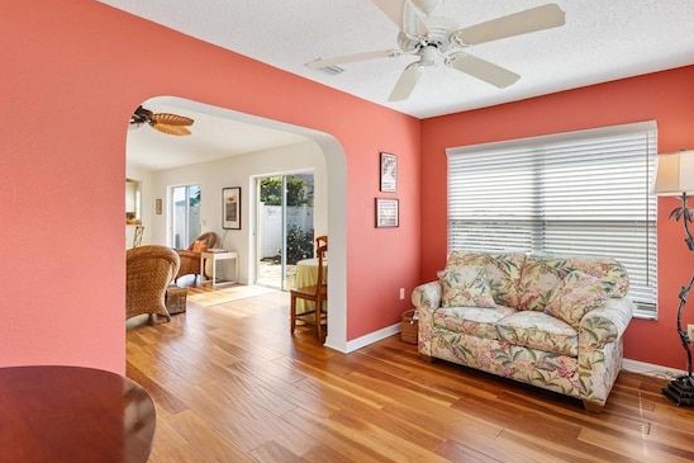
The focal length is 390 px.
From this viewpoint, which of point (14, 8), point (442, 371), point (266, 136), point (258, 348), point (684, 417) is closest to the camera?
point (14, 8)

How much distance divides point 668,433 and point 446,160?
299cm

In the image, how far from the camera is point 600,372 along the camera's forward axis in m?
2.43

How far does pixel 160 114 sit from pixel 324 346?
261cm

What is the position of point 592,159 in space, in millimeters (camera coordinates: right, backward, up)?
(2164, -3313, 637)

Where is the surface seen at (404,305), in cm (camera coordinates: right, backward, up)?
(66, -438, -83)

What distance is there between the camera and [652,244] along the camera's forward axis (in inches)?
120

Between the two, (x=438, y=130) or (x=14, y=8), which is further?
(x=438, y=130)

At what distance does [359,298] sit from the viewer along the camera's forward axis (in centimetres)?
380

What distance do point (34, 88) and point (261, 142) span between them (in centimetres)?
427

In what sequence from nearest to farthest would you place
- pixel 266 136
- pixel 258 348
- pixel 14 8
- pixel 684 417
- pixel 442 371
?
pixel 14 8 → pixel 684 417 → pixel 442 371 → pixel 258 348 → pixel 266 136

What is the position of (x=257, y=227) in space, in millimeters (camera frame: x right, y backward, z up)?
(-1571, -6947, 72)

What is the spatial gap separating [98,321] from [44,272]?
368 millimetres

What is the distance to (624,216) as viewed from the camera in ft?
10.4

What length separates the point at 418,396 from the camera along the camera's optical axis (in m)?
2.75

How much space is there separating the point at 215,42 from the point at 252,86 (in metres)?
0.37

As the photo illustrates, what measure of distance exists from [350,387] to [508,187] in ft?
8.14

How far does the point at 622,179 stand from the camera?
316 cm

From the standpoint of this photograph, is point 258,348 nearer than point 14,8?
No

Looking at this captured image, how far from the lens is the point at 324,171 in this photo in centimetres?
569

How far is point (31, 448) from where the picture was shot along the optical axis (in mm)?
750

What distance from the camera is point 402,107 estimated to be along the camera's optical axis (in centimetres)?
403

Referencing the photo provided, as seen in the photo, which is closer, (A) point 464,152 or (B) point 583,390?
(B) point 583,390
